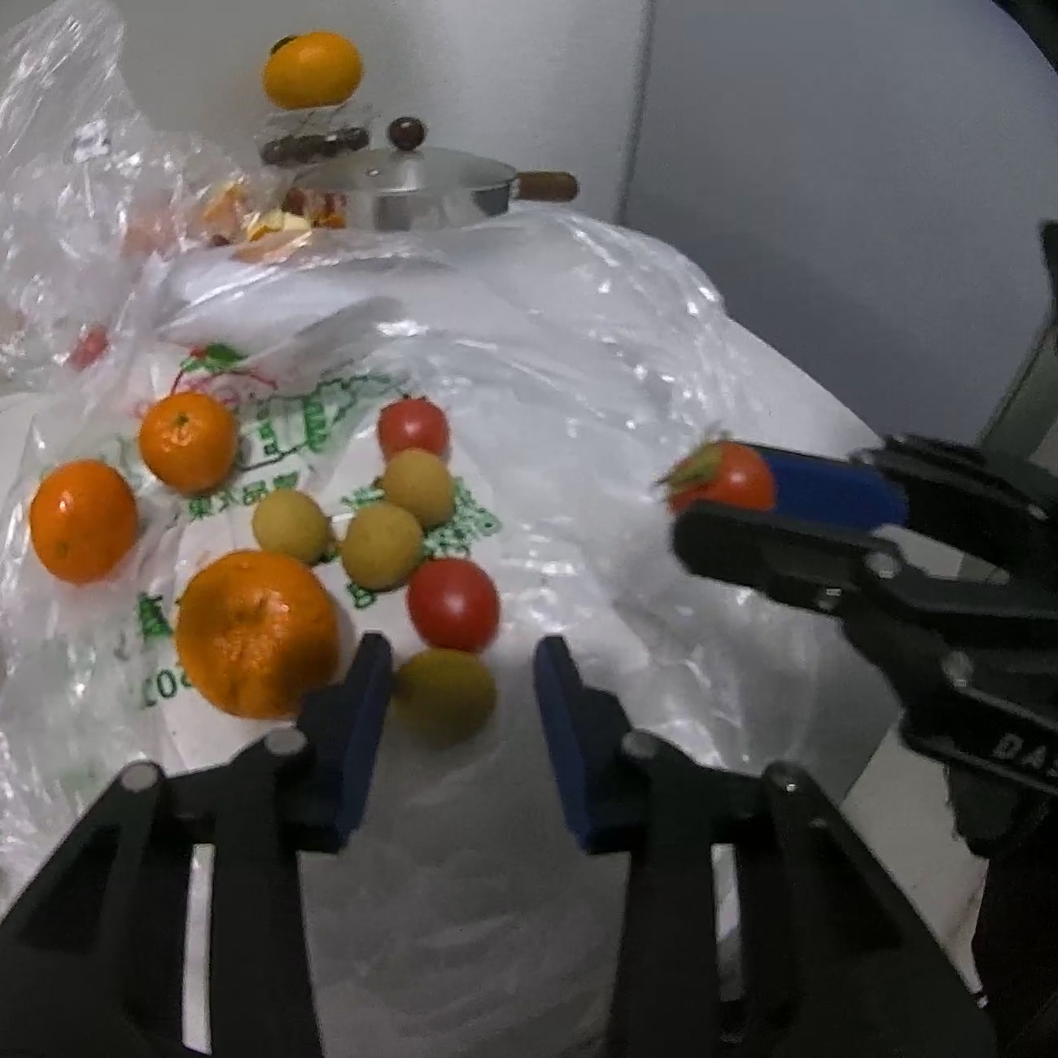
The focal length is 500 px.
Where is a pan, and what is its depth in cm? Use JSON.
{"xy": [422, 190], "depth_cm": 27.3}
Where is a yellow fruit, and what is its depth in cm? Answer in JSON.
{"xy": [444, 692], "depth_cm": 11.8}
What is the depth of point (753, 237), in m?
0.38
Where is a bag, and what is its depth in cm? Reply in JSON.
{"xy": [544, 391], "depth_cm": 20.4}
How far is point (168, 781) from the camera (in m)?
0.07
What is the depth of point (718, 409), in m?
0.17
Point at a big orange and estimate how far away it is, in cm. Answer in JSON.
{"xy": [257, 633], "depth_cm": 10.8}
